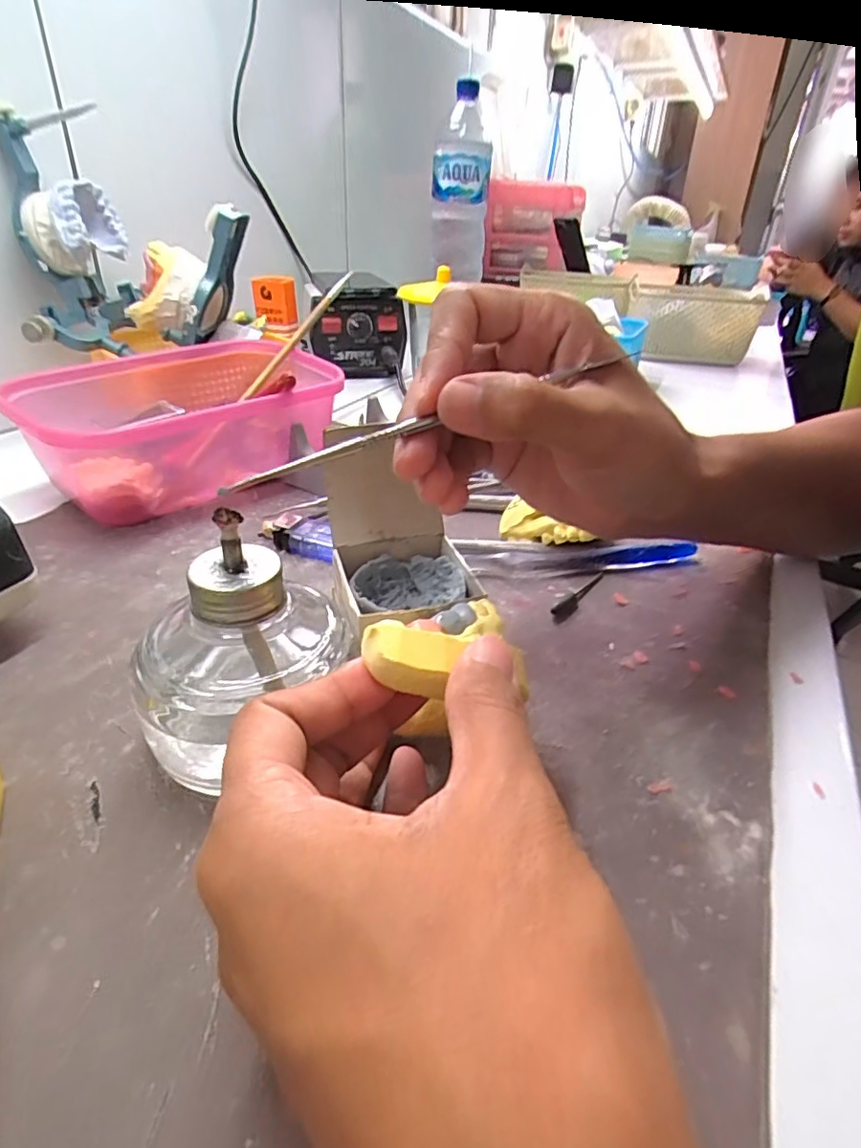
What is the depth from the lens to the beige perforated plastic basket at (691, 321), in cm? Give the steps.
Edges: (630, 300), (767, 311)
Actual span parallel to the image plane ≈ 18.5 cm
Span in the image = √((767 − 630)² + (311 − 300)²) = 137 px
Focal length ≈ 590 px
Depth = focal length × actual span / span in the image = 590 × 18.5 / 137 = 79.7 cm
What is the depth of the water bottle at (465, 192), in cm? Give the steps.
Edges: (468, 76), (453, 279)
Actual span parallel to the image plane ≈ 30.0 cm
Span in the image = √((468 − 453)² + (279 − 76)²) = 204 px
Depth = focal length × actual span / span in the image = 590 × 30.0 / 204 = 86.8 cm
